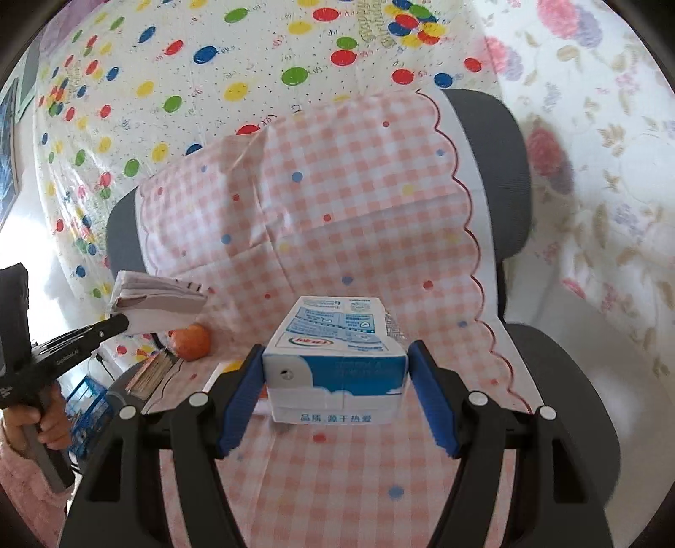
Q1. I want to know how far point (379,114) is from the camera. (in m) Tell me briefly.
A1. 0.300 m.

Q2. Between point (396,141) and point (274,85), which is nearer the lens? Tell me briefly.
A2. Point (396,141) sits closer.

Q3. Let me know whether point (279,194) is farther from the camera than 0.21 m. (yes/no)
A3. Yes

Q4. What is the distance between the camera and point (280,152)? (in m) Tell me briefly.
A4. Maybe 0.327 m.

Q5. I need the actual distance from point (379,114) to point (274,85), not the on-screen one. (in m) Tell me briefly.
A5. roughly 0.264 m

Q6. Point (410,227): less than 0.2 m from camera? (yes/no)
A6. No

Q7. Find the depth of point (467,105). (in m) Tell me briefly.
A7. About 0.269 m.

Q8. What distance is there between point (396,141) and point (280,152)? (in m) Tell me briefly.
A8. Estimated: 0.161 m.

